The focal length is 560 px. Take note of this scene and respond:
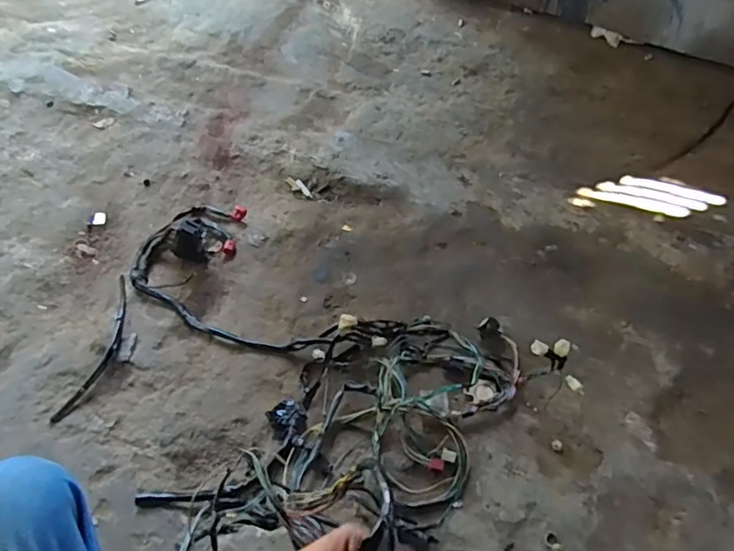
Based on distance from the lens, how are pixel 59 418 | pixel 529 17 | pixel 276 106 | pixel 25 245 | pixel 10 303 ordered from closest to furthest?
pixel 59 418
pixel 10 303
pixel 25 245
pixel 276 106
pixel 529 17

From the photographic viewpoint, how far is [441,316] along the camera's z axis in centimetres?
100.9

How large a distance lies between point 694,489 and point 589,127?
86.9cm

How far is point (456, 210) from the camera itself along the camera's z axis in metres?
1.172

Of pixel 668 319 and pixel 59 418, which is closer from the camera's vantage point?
pixel 59 418

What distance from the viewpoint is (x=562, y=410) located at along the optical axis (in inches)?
35.46

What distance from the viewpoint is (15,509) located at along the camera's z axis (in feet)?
1.348

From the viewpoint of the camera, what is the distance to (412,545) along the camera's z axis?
2.481 ft

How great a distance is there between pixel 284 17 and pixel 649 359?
1.340 meters

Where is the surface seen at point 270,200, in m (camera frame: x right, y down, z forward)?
(-0.205, -0.159, 1.181)

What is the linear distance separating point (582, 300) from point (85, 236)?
953 mm

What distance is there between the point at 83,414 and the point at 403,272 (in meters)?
0.587

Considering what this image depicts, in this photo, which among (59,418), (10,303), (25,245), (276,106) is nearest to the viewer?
(59,418)

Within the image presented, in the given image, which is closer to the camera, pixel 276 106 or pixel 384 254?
pixel 384 254

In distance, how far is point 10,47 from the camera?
4.708 ft

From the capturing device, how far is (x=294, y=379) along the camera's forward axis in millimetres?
910

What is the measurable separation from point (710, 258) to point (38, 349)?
4.107ft

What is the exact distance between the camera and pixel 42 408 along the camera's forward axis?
84.4cm

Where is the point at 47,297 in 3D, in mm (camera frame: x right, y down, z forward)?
(-568, 39, 996)

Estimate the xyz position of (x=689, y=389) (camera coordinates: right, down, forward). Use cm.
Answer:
(54.2, 19.2, 94.1)

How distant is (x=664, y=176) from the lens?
4.145 ft

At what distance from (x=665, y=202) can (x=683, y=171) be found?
12.6 cm
